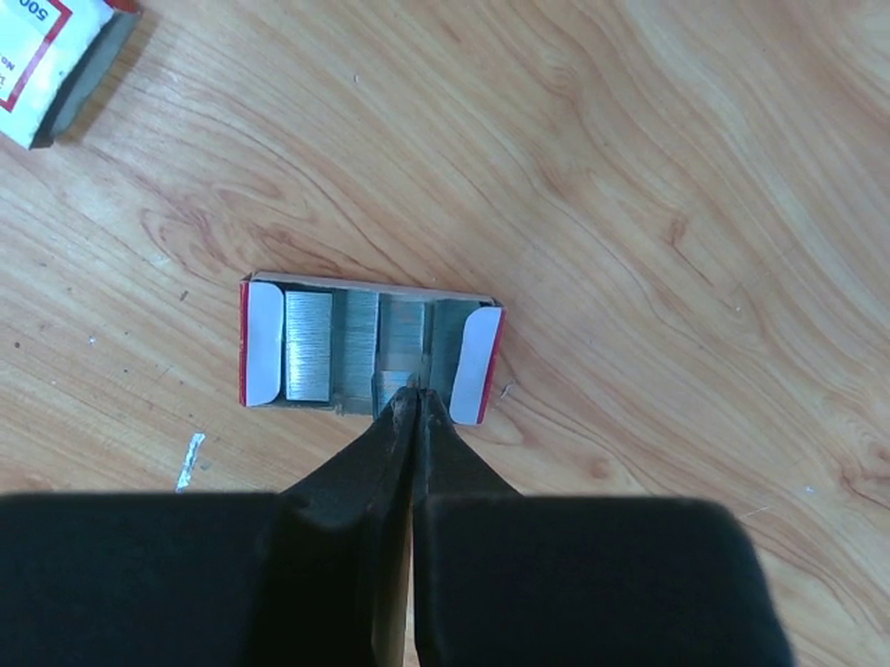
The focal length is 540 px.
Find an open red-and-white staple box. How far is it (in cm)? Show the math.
Pixel: (264, 339)
Opposite edges: (242, 338), (495, 359)
Size in the image = √((495 - 242)² + (359 - 338)²) = 254 px
True size ≈ 7.1 cm
Depth = focal length · true size / size in the image = 540 · 7.1 / 254 = 15.1 cm
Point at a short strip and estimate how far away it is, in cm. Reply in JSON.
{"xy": [395, 375], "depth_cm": 15.7}
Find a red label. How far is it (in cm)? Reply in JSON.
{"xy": [49, 63], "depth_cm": 11.5}
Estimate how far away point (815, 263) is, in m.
0.16
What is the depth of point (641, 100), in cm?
14.2
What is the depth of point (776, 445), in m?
0.19
